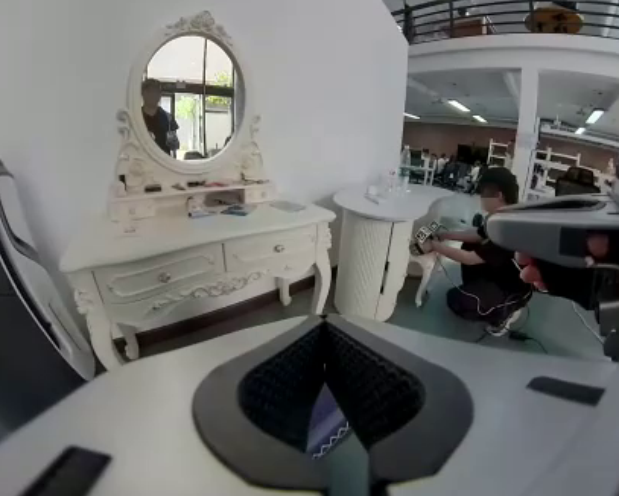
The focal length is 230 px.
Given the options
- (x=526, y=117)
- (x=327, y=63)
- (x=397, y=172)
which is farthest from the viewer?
(x=526, y=117)

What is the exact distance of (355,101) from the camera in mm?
1328

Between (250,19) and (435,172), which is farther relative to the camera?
(435,172)

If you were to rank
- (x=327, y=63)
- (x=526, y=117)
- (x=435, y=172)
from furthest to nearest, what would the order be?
1. (x=435, y=172)
2. (x=526, y=117)
3. (x=327, y=63)

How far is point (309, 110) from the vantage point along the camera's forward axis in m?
1.15

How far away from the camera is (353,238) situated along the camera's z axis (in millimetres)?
1224

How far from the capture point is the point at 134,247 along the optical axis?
0.58 meters

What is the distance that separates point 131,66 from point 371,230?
4.245 feet

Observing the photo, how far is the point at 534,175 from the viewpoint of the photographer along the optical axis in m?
2.29

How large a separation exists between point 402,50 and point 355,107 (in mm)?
876

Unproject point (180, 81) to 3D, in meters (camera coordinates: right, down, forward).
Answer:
(-0.557, -0.670, 0.727)

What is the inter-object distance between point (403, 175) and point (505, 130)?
5.26m

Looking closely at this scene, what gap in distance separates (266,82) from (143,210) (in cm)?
81.4

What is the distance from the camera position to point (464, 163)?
4757mm

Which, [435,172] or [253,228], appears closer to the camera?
[253,228]

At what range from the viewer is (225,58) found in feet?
2.56

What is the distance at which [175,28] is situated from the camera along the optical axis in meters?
0.58

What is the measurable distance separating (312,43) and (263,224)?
1.08m

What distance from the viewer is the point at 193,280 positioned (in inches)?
28.52

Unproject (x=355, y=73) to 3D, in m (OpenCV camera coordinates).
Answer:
(0.301, -1.159, 1.233)

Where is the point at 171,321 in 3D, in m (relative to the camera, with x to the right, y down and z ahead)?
(-0.773, 0.434, 1.192)

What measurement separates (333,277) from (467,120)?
565.8 cm

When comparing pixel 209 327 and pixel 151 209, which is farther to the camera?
pixel 209 327
